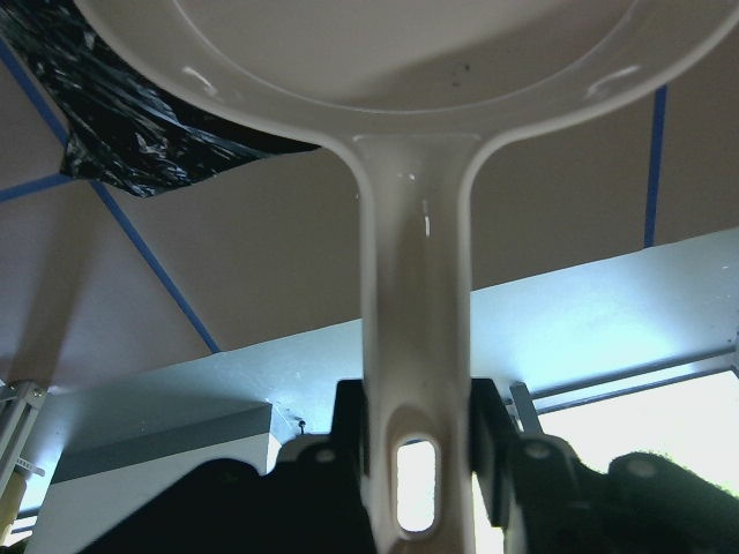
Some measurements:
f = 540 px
**Tell me whether the surface at column 385, row 236 is closer to the camera than the surface at column 111, row 149.**
yes

**Tell me the distance between the camera and the surface at column 590, row 181. Answer in centimeters. No need to be exact.**
The range from the camera to the surface at column 590, row 181 is 49 cm.

**What's the front-to-back distance from the surface at column 542, row 107 to the surface at column 72, row 29, relative to the camera in centimeters? No need to be exact.**
How much farther the surface at column 72, row 29 is than the surface at column 542, row 107 from the camera: 9 cm.

